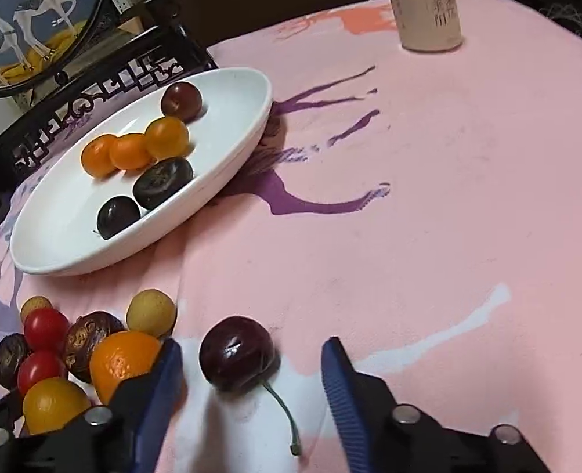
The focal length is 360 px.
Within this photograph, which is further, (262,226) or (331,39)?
(331,39)

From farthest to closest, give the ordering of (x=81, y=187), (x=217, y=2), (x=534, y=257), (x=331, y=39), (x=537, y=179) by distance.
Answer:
(x=217, y=2) → (x=331, y=39) → (x=81, y=187) → (x=537, y=179) → (x=534, y=257)

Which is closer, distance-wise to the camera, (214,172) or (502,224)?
(502,224)

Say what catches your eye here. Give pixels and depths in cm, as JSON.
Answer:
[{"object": "dark cherry", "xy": [238, 354], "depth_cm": 12.5}, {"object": "orange", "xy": [126, 357], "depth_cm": 12.1}]

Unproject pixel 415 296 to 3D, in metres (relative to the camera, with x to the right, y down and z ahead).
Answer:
(0.052, 0.024, 0.141)

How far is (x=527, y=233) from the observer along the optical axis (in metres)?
0.138

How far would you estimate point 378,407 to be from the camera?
0.081 m

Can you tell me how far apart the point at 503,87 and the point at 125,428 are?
11.60 inches

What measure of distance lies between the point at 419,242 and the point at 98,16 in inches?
18.48

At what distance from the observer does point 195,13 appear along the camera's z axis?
0.966 m

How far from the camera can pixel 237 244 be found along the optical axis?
0.640 ft

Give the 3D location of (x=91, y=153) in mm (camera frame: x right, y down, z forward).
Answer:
(-181, -79, 286)

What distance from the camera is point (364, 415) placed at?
0.078m

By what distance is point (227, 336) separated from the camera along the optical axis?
0.424ft

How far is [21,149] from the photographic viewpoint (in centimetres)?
41.8

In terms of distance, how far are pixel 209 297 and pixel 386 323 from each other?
3.49 inches

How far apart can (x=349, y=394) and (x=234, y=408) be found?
65 millimetres

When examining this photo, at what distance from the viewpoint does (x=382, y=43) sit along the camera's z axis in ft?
1.094
